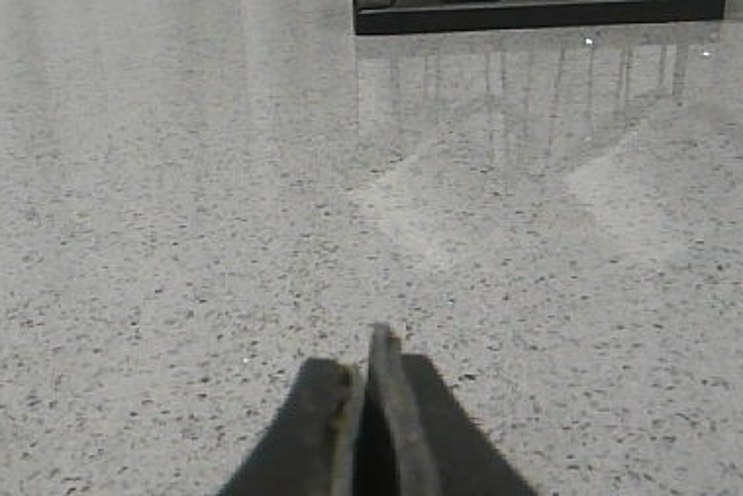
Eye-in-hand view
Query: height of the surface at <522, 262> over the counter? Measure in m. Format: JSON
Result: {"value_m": 0.000}
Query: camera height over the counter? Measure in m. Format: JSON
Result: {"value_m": 0.155}
